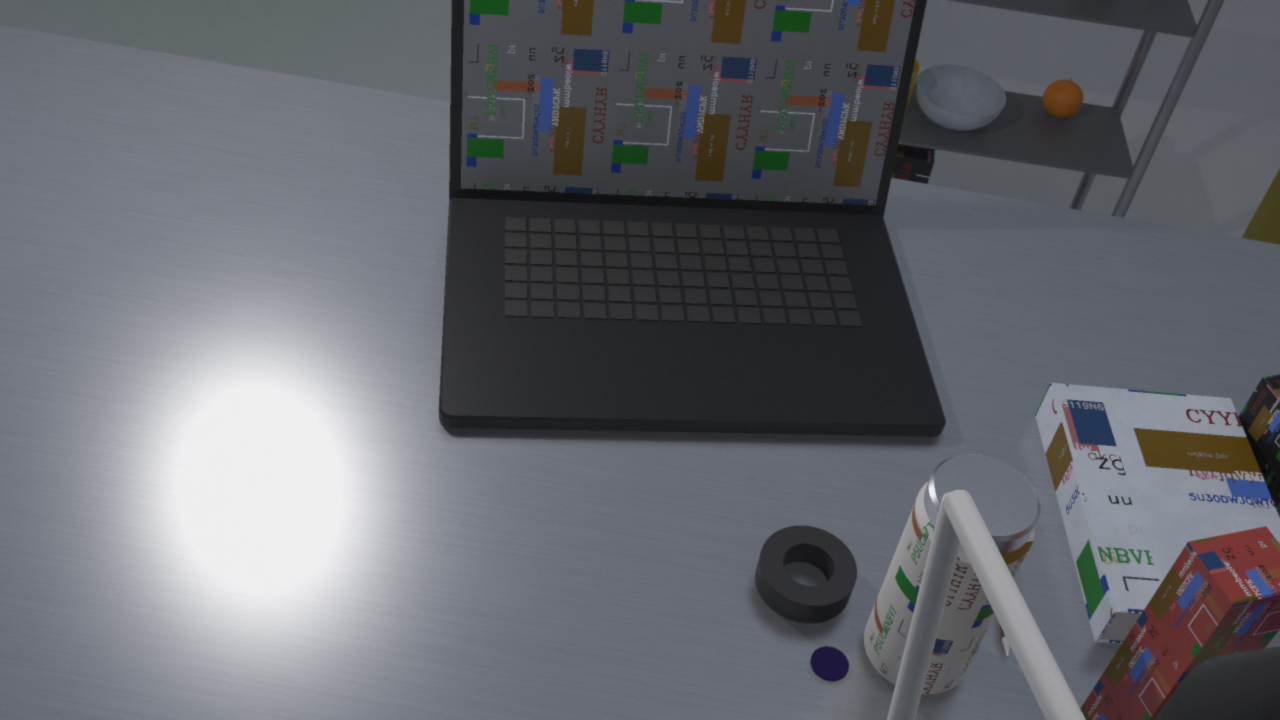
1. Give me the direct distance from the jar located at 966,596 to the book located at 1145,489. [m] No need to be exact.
0.23
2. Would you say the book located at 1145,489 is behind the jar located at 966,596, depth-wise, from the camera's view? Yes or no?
Yes.
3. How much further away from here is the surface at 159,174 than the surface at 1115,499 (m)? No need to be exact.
0.18
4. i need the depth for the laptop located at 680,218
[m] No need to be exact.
1.06
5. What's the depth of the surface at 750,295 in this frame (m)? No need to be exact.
1.00
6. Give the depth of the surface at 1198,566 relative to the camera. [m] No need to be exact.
0.63
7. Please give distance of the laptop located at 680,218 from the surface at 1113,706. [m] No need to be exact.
0.51
